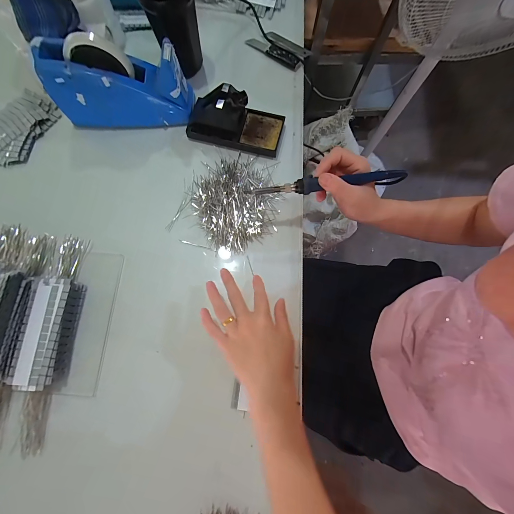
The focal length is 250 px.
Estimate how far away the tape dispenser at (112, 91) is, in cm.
39.8
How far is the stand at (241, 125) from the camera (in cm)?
40.8
